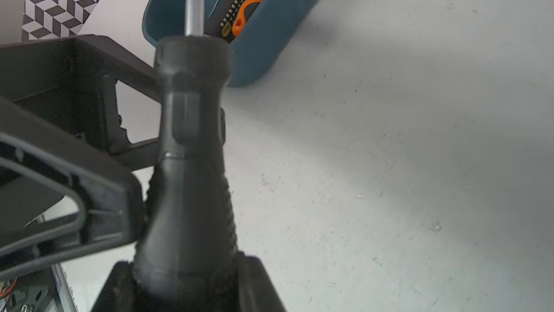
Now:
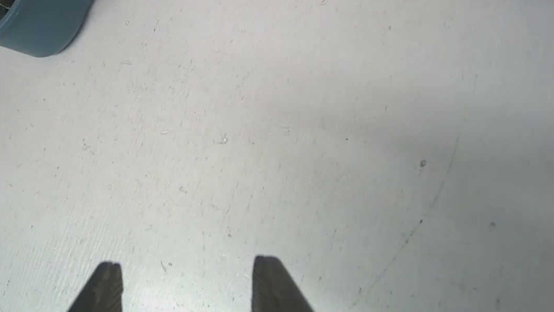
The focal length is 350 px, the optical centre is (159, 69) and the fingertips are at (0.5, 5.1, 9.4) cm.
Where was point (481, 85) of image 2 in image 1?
out of view
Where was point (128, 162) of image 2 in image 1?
[313, 212]
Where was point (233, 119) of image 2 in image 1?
[450, 211]
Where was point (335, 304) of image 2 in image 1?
out of view
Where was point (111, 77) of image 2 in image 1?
[300, 124]
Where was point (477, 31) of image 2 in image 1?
out of view
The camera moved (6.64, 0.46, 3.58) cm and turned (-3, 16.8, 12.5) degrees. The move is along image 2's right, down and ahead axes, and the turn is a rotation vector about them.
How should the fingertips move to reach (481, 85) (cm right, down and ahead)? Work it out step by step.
Same point in image 1: out of view, so can't triangulate
Estimated depth ~ 14.5 cm
Right of the camera = (x - centre x) * depth / focal length = (481 - 159) * 14.5 / 350 = 13.3 cm
Down from the camera = (y - centre y) * depth / focal length = (85 - 69) * 14.5 / 350 = 0.7 cm
From the fingertips = (right, down, depth) - fingertips = (13.3, 0.7, 14.5) - (0.5, 5.1, 9.4) = (12.8, -4.4, 5.1) cm
Is that point where the fingertips would close? no
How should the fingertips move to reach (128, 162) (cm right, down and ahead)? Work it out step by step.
Same point in image 1: (313, 212)
Lens distortion: small
Without the rotation = (313, 212) rotated by (3, -16.8, -12.5) degrees = (223, 158)
Disparity in x = 223 - 128 = 95 px
Pixels from centre = 223 - 159 = 64 px
Depth = (focal length * move right - pixels from centre * move ahead) / disparity = (350 * 6.64 - 64 * 3.58) / 95 = (2324 - 229.12) / 95 = 2094.88 / 95 = 22.1 cm
Right of the camera ~ -2.0 cm
Down from the camera ~ 5.5 cm
From the fingertips = (right, down, depth) - fingertips = (-2.0, 5.5, 22.1) - (0.5, 5.1, 9.4) = (-2.5, 0.4, 12.7) cm
Is that point where the fingertips would close? no
